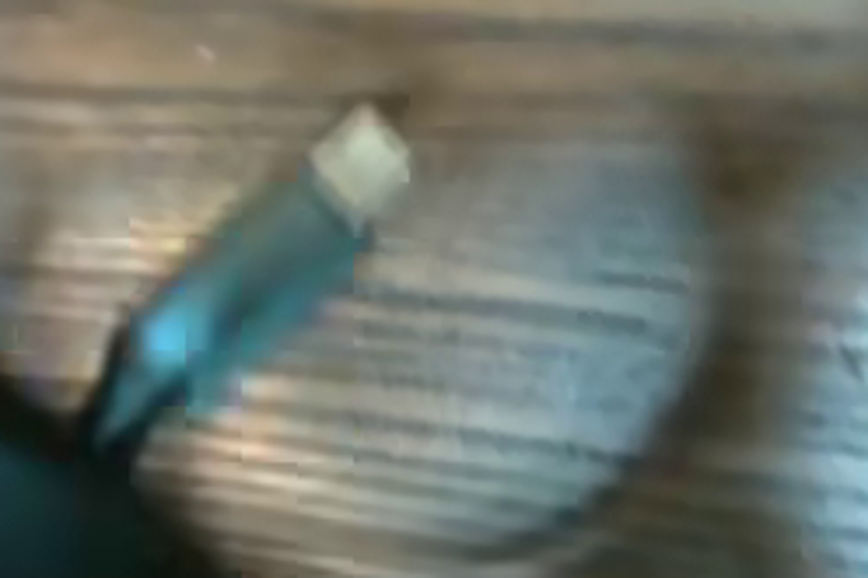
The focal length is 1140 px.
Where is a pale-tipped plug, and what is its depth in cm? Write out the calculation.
Location: (271, 278)
Opposite edges: (200, 239), (284, 334)
Apparent size = sqrt((284 - 200)^2 + (334 - 239)^2) = 127 px
Real size: about 1.4 cm
Distance = focal length * real size / apparent size = 1140 * 1.4 / 127 = 12.6 cm
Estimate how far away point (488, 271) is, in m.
0.113
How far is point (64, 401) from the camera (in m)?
0.142
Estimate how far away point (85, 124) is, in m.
0.122
